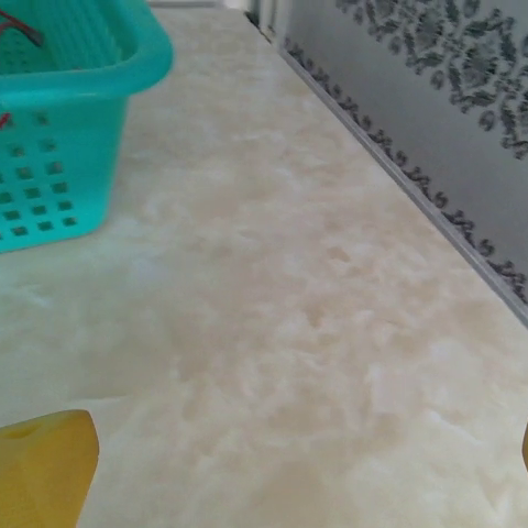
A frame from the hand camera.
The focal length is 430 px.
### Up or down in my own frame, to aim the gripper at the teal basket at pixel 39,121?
Up

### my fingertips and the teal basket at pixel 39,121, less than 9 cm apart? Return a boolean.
False

